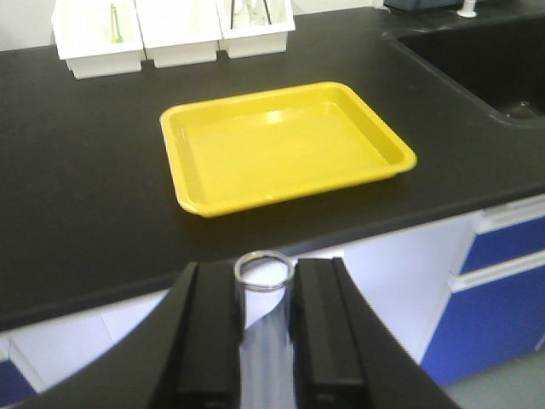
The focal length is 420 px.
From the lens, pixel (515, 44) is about 1.115 meters away.
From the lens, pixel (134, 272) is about 0.489 meters away.
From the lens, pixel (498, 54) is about 1.119 meters away.
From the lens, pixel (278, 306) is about 0.109 meters away.
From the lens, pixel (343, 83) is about 0.823 meters away.
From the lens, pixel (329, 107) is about 0.754 meters away.
